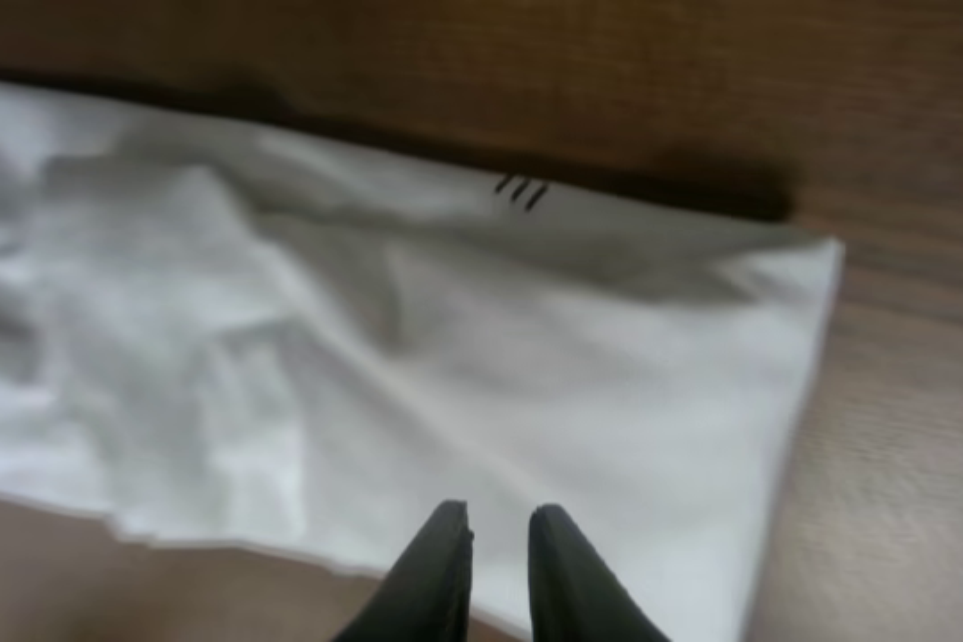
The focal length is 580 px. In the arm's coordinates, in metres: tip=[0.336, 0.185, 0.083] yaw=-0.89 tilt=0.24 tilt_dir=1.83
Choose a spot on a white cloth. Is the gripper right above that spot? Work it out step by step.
White cloth: at (279, 339)
Where the gripper would land: (552, 370)
Gap right in the image: about -0.083 m
Gap up in the image: about 0.001 m
Image right, in the arm's axes = (cos(yaw), sin(yaw)) = (cos(-0.89), sin(-0.89)) = (0.629, -0.777)
Image up, in the arm's axes = (-sin(yaw), cos(yaw)) = (0.777, 0.629)
Move = gap right * image right + gap up * image up = -0.083 * (0.629, -0.777) + 0.001 * (0.777, 0.629) = (-0.051, 0.065) m
Target = tip + move = (0.336, 0.185) + (-0.051, 0.065) = (0.285, 0.250) m
Distance to move = sqrt((-0.051)^2 + 0.065^2) = 0.083 m
Lined up (within 0.02 m)? 0.083 >= 0.02, so no
